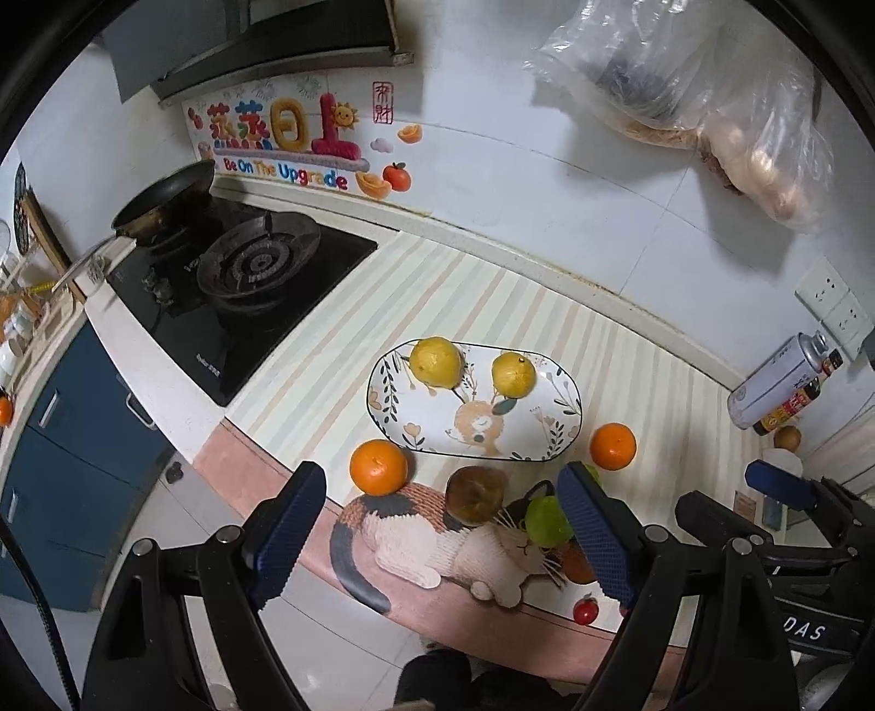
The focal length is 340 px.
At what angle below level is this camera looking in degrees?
56
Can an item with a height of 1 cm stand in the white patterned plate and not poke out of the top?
Yep
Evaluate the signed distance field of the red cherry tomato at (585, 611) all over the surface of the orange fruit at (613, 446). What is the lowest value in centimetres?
16
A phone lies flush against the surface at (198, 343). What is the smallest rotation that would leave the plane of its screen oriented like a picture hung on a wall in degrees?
90
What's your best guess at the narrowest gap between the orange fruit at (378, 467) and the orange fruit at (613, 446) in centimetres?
23
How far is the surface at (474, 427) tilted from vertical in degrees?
86
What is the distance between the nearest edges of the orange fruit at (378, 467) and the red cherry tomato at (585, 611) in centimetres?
25
